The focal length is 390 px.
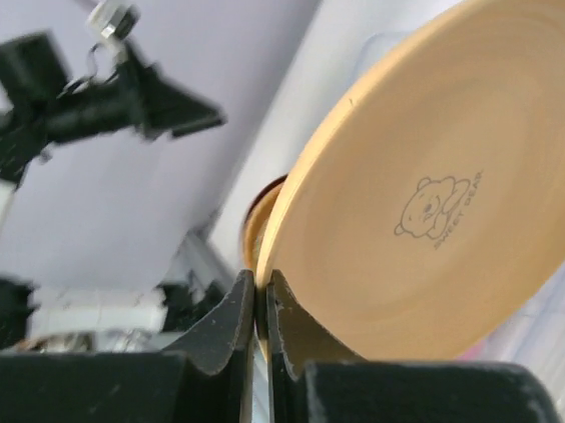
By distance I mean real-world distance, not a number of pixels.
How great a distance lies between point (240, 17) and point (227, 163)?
0.294m

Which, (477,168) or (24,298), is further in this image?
(24,298)

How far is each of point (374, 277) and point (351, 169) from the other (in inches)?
2.64

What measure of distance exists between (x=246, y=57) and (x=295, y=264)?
0.736 metres

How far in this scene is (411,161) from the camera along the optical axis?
0.160 m

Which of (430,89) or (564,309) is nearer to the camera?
(430,89)

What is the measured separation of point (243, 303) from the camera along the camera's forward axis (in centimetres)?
10.5

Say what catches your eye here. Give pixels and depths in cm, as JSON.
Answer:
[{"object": "round matte mustard plate", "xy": [433, 210], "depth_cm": 18.3}]

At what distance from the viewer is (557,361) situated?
356mm

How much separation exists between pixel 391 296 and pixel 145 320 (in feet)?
1.709

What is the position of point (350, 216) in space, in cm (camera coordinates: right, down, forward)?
(2.7, 0.2, 15.8)

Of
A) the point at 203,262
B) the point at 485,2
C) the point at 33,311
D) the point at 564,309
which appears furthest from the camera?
the point at 203,262

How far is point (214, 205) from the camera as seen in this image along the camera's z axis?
2.845 feet

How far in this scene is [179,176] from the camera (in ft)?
2.749

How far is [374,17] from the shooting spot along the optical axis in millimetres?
638

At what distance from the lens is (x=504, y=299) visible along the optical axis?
0.222 meters

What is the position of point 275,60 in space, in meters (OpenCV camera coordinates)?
(-0.014, -0.318, 0.832)

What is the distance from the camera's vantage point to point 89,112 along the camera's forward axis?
1.414ft
